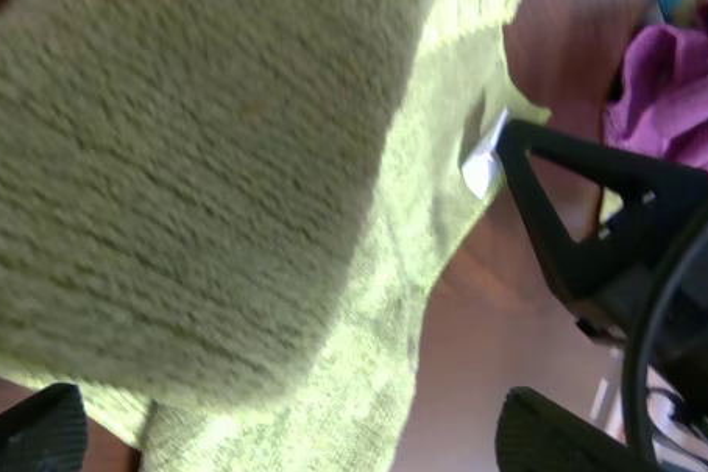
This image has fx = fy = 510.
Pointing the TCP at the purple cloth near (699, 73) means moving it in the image up.
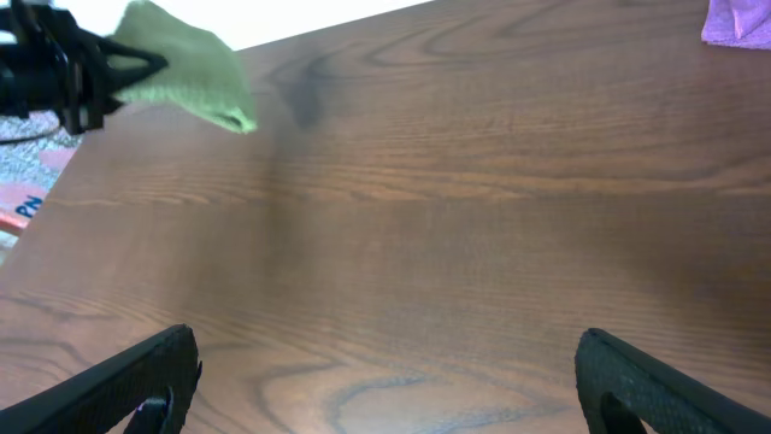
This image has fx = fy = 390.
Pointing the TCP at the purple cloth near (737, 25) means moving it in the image up.
